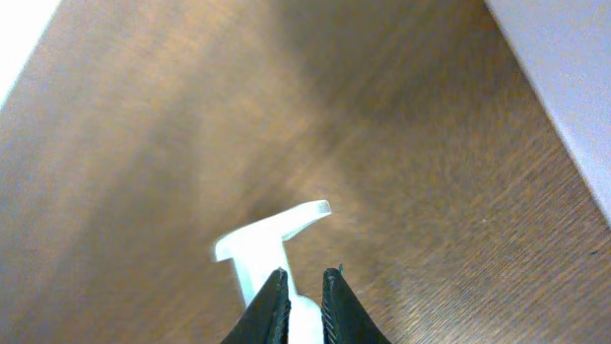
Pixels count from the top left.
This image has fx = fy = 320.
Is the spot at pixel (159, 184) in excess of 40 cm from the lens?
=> no
